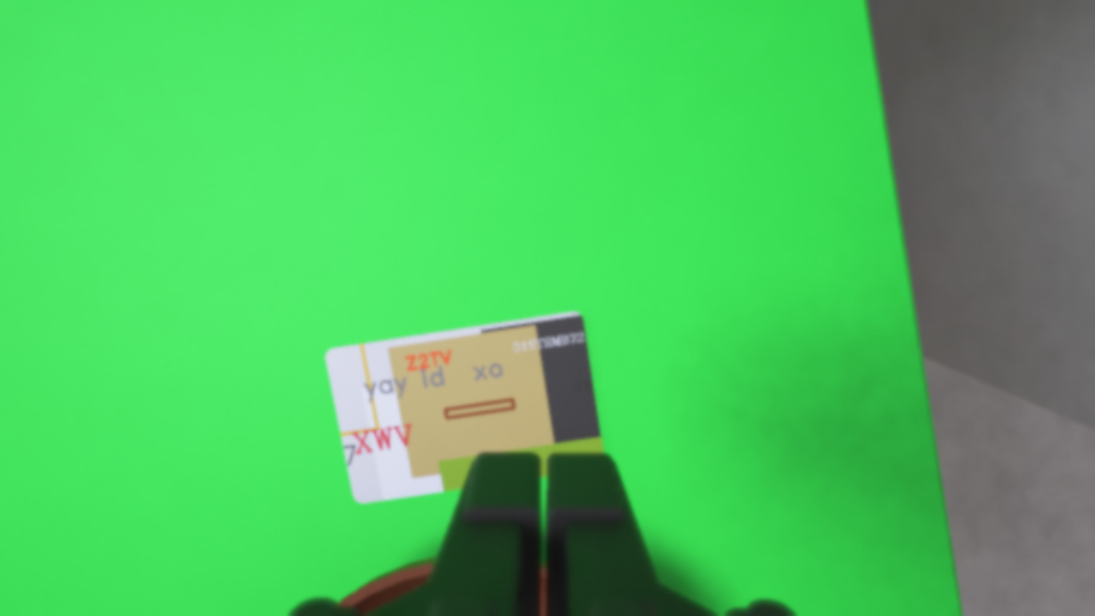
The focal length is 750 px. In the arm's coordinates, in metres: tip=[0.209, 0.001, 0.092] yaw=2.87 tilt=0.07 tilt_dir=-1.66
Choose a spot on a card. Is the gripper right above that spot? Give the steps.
Card: at (461, 402)
Where the gripper would land: (549, 353)
Offset right in the image ~ -0.029 m
Offset up in the image ~ -0.016 m
Image right, in the arm's axes = (cos(yaw), sin(yaw)) = (cos(2.87), sin(2.87)) = (-0.963, 0.268)
Image up, in the arm's axes = (-sin(yaw), cos(yaw)) = (-0.268, -0.963)
Move = offset right * image right + offset up * image up = -0.029 * (-0.963, 0.268) + (-0.016) * (-0.268, -0.963) = (0.032, 0.008) m
Target = tip + move = (0.209, 0.001) + (0.032, 0.008) = (0.241, 0.009) m
Length of the move = sqrt(0.032**2 + 0.008**2) = 0.033 m
Lined up (within 0.02 m)? 0.033 >= 0.02, so no
